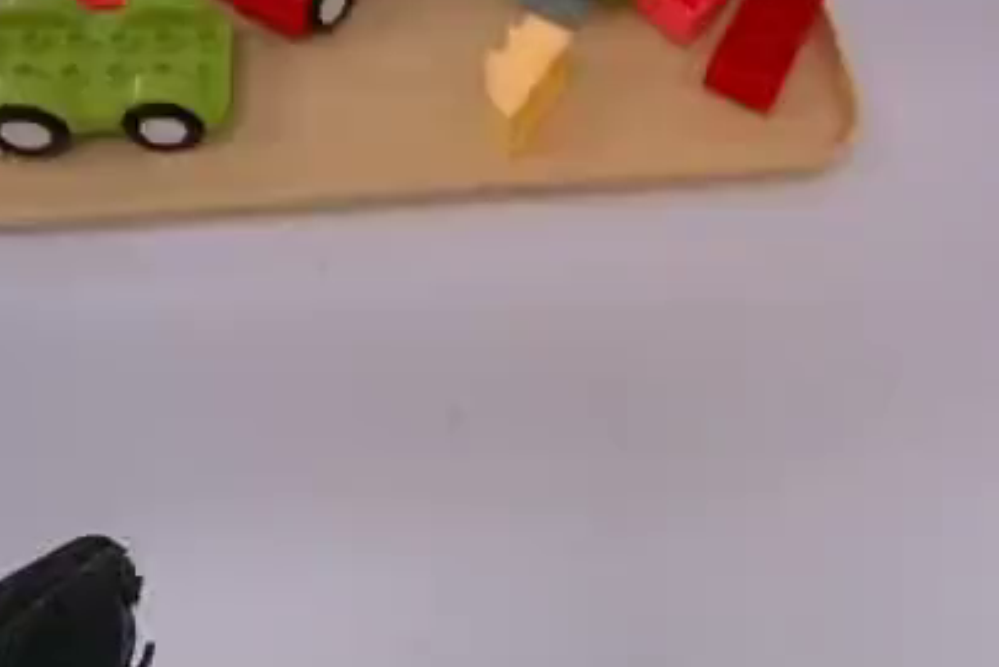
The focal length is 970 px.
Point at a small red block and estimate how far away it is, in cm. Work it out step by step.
Position in the image: (754, 55)
Endpoints: (732, 21), (796, 52)
Apparent size = sqrt((796 - 732)^2 + (52 - 21)^2) = 71 px
True size: about 3.0 cm
Depth = focal length * true size / apparent size = 970 * 3.0 / 71 = 41.0 cm
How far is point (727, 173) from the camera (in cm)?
39.7
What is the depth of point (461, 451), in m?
0.33
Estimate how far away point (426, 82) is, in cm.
40.5
